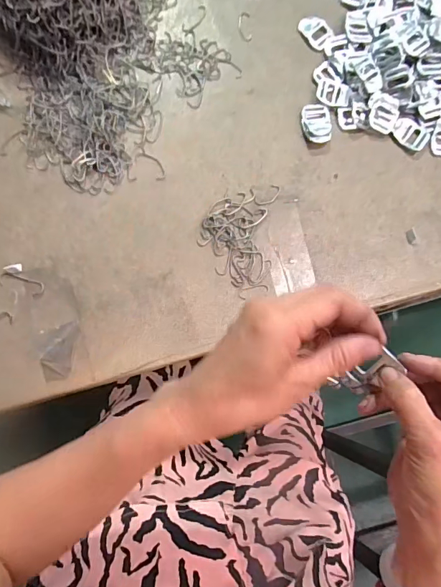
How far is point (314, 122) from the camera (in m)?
0.453
